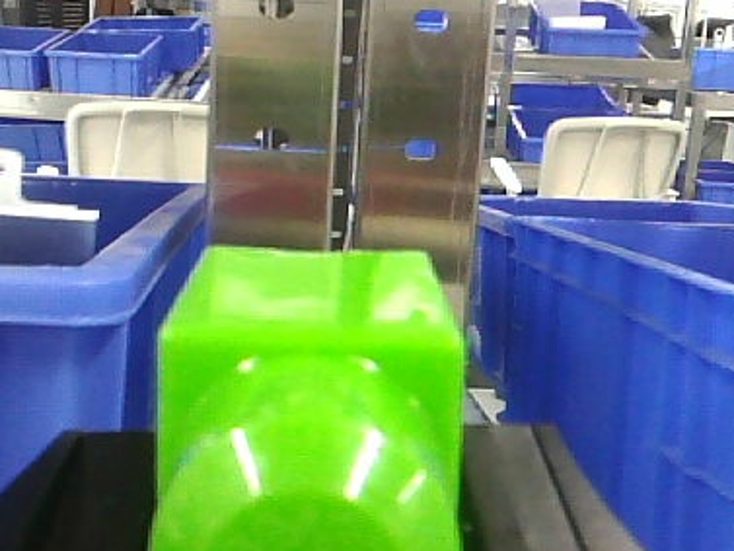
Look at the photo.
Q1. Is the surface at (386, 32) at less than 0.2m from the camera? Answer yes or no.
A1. No.

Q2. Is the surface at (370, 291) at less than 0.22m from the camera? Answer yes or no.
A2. Yes.

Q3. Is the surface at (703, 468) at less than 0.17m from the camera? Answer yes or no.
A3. No.

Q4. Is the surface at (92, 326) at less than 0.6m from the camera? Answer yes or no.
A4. Yes.

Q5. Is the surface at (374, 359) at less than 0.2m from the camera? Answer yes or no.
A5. Yes.

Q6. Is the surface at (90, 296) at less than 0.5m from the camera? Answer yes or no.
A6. Yes.

